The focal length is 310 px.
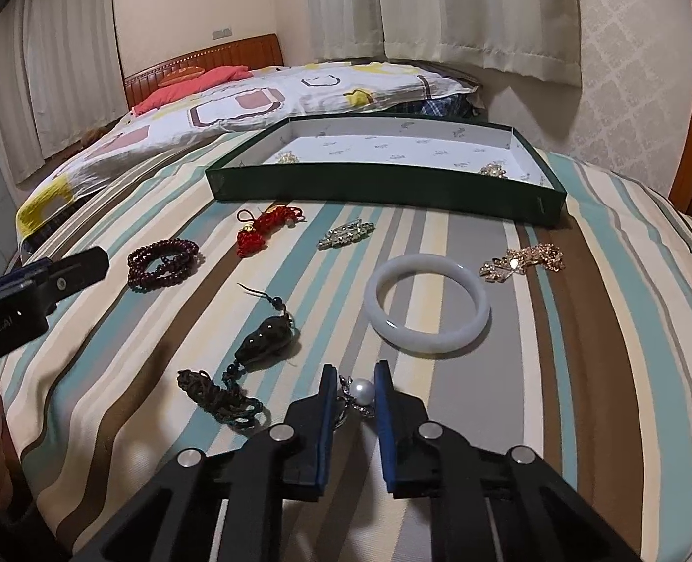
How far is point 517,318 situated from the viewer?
0.15 metres

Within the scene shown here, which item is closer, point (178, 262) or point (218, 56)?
point (178, 262)

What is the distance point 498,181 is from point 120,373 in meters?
0.29

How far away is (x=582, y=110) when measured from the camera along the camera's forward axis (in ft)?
1.81

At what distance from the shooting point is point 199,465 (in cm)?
5.8

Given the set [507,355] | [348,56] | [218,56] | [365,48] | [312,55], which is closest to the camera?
[507,355]

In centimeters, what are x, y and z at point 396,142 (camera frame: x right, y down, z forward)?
(6.6, -18.5, 37.1)

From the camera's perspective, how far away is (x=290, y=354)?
0.15m

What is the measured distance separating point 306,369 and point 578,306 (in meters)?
0.17

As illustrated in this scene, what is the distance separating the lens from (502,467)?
60mm

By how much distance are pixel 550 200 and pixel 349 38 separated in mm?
1403

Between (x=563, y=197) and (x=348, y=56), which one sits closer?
(x=563, y=197)

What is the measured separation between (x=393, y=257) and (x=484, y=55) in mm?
970

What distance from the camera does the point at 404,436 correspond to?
0.07 meters

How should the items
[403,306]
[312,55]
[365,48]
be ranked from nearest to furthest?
[403,306], [365,48], [312,55]

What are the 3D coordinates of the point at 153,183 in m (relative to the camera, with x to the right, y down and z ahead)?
(-0.291, -0.152, 0.376)

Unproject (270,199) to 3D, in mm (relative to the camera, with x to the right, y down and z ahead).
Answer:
(-71, -77, 273)

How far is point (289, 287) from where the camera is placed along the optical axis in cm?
18.2

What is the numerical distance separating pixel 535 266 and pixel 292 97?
0.79 m

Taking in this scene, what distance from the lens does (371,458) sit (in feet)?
0.35

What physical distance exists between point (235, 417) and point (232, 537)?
0.08 m

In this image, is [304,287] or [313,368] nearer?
[313,368]

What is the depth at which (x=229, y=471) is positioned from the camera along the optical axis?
0.208 ft
